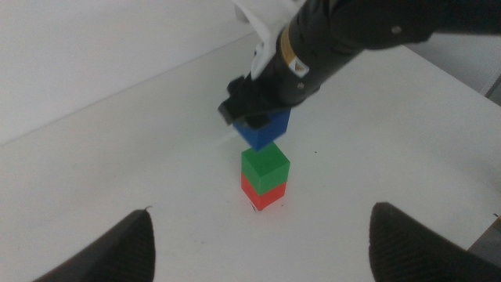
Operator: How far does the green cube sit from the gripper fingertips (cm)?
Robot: 37 cm.
